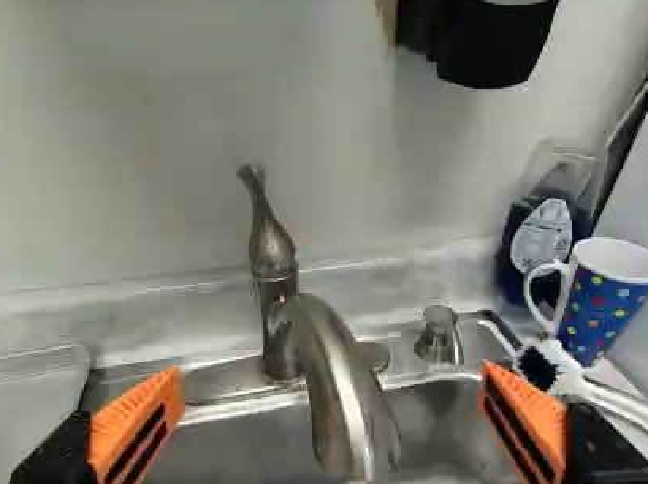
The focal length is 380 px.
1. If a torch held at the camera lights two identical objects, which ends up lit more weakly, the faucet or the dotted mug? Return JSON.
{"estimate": "the dotted mug"}
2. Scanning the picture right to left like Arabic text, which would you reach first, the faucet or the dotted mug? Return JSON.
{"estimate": "the dotted mug"}
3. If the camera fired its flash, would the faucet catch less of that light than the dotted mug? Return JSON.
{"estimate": "no"}
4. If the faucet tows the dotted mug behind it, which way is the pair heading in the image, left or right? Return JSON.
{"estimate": "left"}
